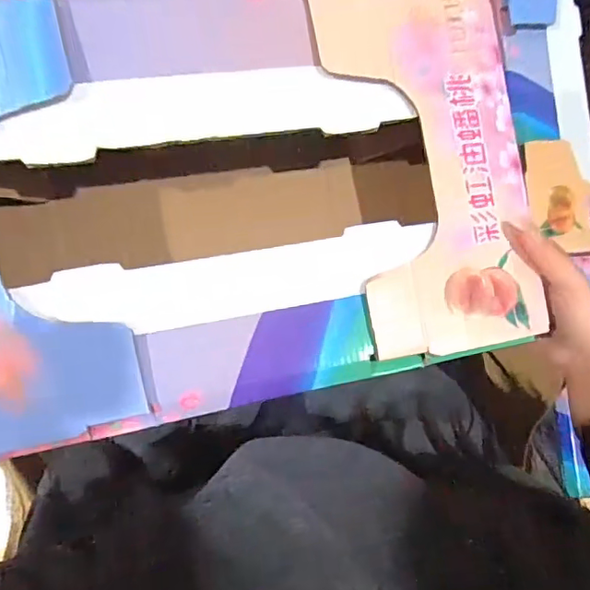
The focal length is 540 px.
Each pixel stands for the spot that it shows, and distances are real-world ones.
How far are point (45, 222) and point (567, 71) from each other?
58.3 cm

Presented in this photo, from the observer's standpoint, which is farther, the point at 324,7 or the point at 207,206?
the point at 207,206

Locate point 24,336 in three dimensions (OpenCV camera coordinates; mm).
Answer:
(-146, 26, 317)

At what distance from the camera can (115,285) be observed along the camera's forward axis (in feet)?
1.082

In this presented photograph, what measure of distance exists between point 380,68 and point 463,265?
0.137m

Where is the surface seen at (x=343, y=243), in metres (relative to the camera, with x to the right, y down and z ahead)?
(0.034, -0.030, 0.351)

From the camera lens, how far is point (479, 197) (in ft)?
1.192

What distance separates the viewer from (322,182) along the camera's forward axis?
44.7 centimetres

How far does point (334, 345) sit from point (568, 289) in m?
0.175

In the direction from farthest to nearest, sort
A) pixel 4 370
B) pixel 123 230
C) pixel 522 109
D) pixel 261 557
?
pixel 522 109
pixel 123 230
pixel 4 370
pixel 261 557

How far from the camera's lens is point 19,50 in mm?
335

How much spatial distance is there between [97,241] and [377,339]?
0.220m

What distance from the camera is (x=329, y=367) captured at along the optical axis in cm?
34.4

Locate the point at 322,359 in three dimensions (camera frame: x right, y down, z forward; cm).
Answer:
(2.0, 4.4, 34.3)

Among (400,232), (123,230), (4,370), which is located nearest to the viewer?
(4,370)

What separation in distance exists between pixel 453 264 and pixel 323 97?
5.34 inches

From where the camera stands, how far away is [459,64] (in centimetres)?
37.2

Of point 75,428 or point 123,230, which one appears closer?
point 75,428

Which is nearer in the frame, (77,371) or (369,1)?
(77,371)

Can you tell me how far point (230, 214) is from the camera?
17.23 inches

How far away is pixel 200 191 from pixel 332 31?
143 mm

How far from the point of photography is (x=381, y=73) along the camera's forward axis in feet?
1.195

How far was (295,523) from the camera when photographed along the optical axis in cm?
21.9
